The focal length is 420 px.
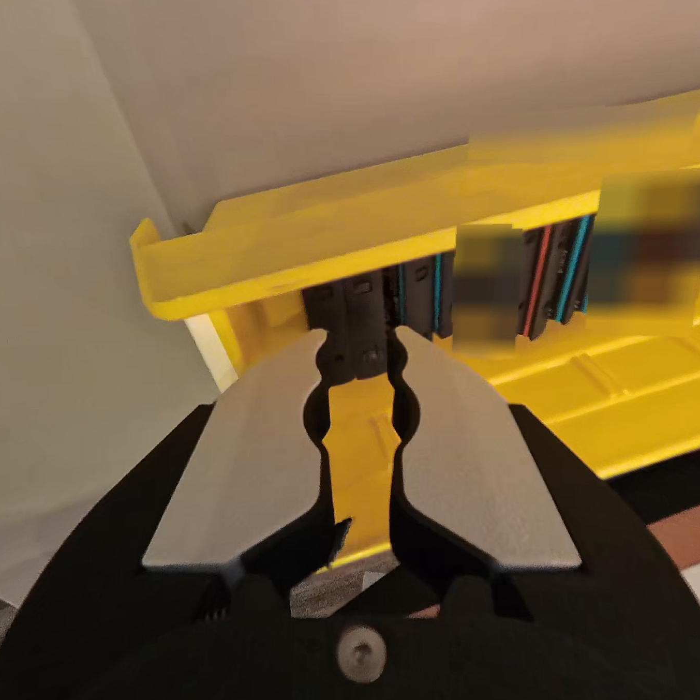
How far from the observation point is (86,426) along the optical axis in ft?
0.68

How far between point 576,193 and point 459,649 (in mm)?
80

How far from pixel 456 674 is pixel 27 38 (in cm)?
18.5

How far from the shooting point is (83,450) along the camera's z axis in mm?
215

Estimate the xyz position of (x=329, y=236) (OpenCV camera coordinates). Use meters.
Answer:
(-0.004, -0.023, 0.088)

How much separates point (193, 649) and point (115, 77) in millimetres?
159

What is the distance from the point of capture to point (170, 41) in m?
0.13

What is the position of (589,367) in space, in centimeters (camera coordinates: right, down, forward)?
(10.2, 0.8, 17.3)

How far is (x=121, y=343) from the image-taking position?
18.7 cm

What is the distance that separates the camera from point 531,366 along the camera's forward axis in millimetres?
178

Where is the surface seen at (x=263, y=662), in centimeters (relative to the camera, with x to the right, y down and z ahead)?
(-1.0, 3.7, 4.8)

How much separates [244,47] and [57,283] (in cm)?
11.1

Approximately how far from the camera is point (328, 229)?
92 mm

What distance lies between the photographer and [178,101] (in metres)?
0.14

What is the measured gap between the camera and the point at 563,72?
16.3 centimetres

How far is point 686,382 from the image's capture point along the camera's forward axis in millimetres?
163

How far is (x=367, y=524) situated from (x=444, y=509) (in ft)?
0.26
